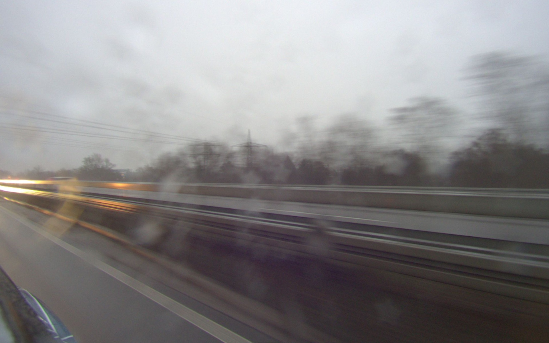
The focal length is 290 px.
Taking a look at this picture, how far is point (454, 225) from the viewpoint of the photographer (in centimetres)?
284

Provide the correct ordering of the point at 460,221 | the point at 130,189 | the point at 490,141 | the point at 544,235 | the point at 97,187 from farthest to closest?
1. the point at 490,141
2. the point at 97,187
3. the point at 130,189
4. the point at 460,221
5. the point at 544,235

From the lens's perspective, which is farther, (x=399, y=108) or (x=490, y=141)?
(x=399, y=108)

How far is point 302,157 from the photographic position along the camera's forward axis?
25029 mm

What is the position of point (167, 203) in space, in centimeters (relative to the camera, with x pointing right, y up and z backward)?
(-273, -85, -762)

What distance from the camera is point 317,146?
2320cm

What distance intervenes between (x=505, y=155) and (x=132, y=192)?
61.1ft

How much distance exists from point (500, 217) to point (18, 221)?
12582mm

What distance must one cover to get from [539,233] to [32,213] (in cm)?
1503

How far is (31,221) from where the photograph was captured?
945cm

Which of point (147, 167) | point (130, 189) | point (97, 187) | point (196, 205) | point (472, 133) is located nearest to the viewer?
point (130, 189)

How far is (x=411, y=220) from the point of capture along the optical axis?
10.1ft

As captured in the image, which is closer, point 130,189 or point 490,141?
point 130,189

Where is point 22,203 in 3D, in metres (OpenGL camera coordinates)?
(-13.24, -1.71, -15.26)

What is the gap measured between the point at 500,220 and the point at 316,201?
1931 millimetres

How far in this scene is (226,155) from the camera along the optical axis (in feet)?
117

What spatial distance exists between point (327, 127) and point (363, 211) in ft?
66.4

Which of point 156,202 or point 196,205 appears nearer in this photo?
point 156,202

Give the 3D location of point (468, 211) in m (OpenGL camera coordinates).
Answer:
(1.94, -0.39, -2.78)

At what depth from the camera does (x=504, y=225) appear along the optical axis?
2.59m

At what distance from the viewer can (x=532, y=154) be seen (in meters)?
15.2

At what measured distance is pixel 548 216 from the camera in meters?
2.36

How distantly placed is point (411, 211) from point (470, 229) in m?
0.53
